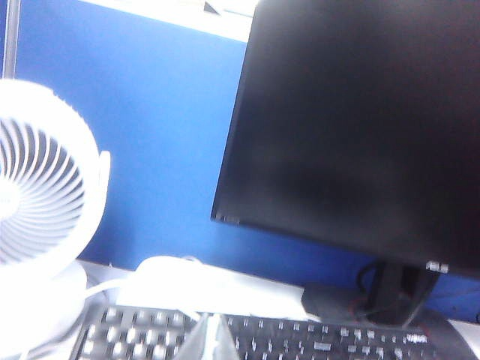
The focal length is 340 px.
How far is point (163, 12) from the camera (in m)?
0.489
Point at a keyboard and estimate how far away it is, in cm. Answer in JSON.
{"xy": [118, 333], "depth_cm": 36.0}
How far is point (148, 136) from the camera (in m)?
0.537
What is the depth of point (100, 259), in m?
0.604
